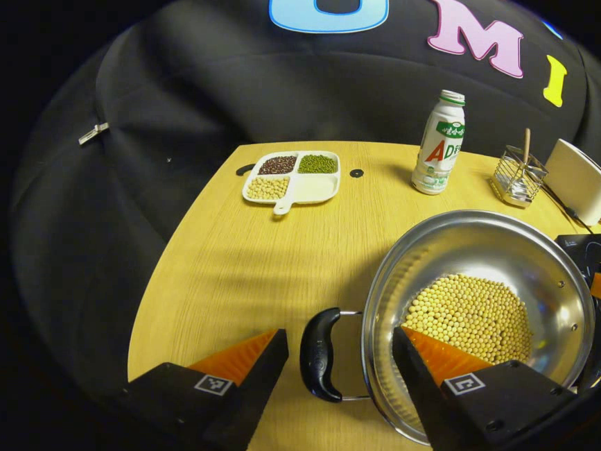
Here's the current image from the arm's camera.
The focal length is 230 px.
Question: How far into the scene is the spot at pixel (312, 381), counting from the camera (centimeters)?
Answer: About 10.0 centimeters from the camera.

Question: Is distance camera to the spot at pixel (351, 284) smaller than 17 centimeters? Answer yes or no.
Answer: no

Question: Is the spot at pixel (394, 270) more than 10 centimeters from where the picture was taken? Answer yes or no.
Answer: yes

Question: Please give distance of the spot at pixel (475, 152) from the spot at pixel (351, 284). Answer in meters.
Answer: Estimated: 0.640 meters.

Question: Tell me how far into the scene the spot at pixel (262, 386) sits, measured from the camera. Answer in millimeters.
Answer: I'd estimate 87 millimeters.

